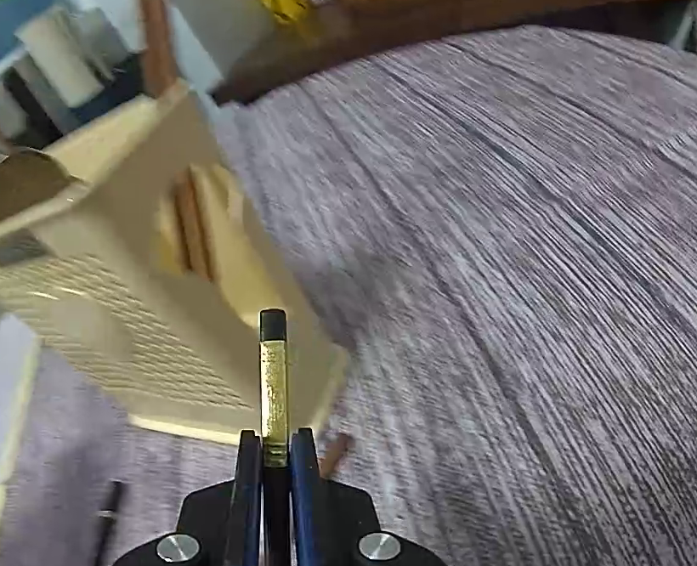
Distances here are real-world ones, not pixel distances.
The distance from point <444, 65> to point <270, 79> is 40.5 centimetres.
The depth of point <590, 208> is 26.2 centimetres.
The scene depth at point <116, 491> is 24.9 centimetres.
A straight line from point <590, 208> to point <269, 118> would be 40.1 centimetres long.
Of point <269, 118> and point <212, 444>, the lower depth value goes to point <212, 444>.
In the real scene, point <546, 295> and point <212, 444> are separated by 18.2 centimetres, point to point.
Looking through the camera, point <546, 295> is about 23.6 centimetres away.
